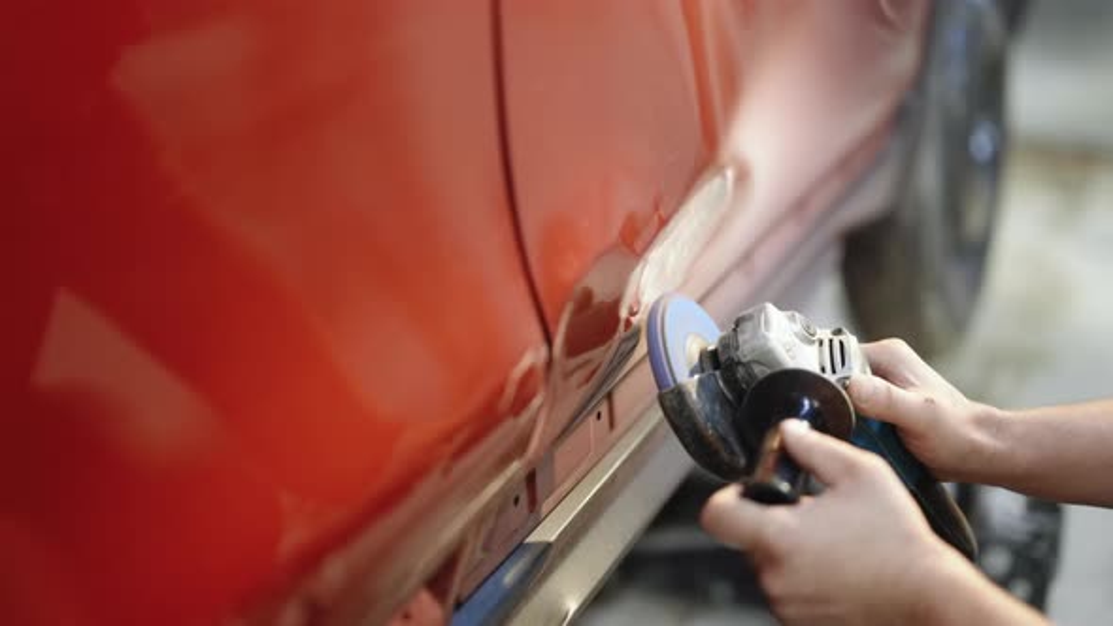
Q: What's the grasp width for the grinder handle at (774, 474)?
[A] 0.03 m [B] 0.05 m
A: A
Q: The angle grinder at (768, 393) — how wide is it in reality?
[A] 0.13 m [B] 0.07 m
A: A
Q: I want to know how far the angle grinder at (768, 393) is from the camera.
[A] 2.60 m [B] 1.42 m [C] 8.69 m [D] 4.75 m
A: B
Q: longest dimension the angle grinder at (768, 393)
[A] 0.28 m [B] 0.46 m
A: A
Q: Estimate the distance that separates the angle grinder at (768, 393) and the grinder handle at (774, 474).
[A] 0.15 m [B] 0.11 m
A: B
